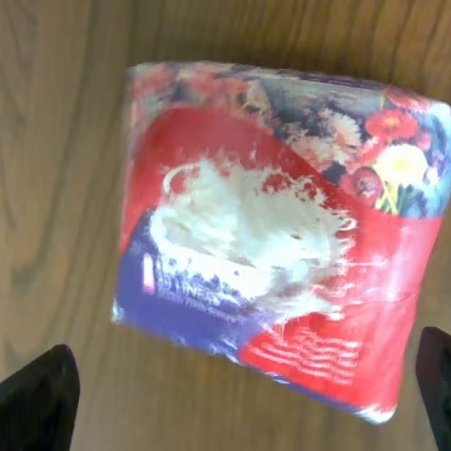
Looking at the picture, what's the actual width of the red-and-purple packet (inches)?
About 4.7 inches.
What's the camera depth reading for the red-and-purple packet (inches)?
It's roughly 5.6 inches from the lens.
